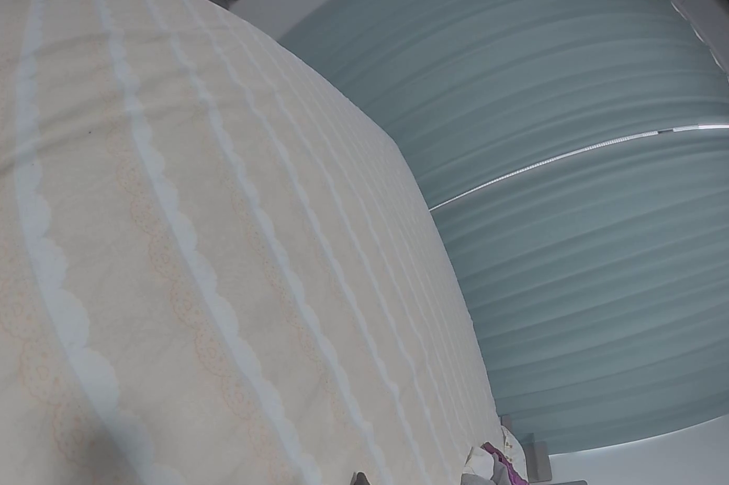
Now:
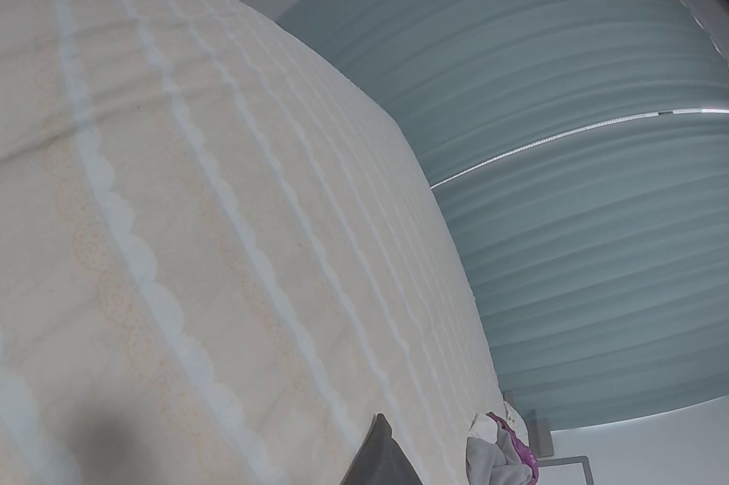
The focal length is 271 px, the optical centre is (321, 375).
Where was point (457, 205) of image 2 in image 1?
[456, 227]
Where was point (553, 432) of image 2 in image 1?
[552, 456]
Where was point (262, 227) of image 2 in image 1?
[226, 266]
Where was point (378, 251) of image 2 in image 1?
[368, 283]
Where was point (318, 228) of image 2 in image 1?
[297, 262]
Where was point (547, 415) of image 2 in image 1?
[545, 438]
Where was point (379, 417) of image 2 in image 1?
[359, 476]
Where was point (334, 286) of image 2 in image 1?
[312, 329]
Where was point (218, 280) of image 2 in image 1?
[164, 337]
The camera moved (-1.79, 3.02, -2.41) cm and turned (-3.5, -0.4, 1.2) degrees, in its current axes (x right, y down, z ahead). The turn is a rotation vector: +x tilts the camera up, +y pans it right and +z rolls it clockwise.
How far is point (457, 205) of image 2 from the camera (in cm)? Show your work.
Match in image 1: (456, 227)
Lens distortion: too large to triangulate
Estimated depth ≈ 118.8 cm
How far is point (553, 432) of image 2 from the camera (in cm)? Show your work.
Match in image 1: (552, 456)
Lens distortion: too large to triangulate
Estimated depth ≈ 145.2 cm
